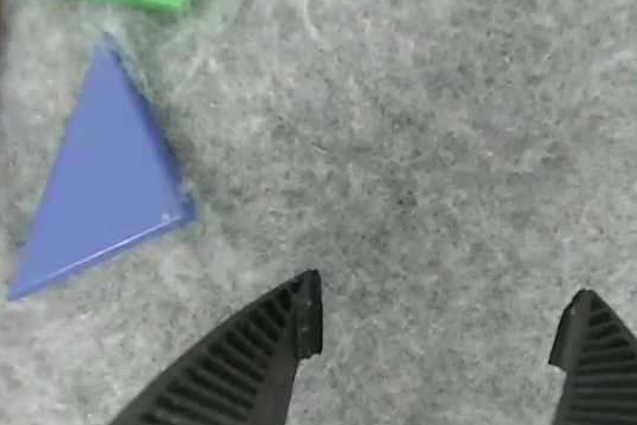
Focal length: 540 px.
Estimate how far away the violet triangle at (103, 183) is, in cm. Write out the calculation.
Actual span ≈ 3.6 cm
Opposite edges: (53, 165), (191, 216)
Span in the image = sqrt((191 - 53)^2 + (216 - 165)^2) = 147 px
Distance from the camera = focal length * actual span / span in the image = 540 * 3.6 / 147 = 13.2 cm
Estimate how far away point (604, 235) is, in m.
0.149
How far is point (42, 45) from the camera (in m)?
0.139
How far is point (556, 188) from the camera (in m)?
0.148
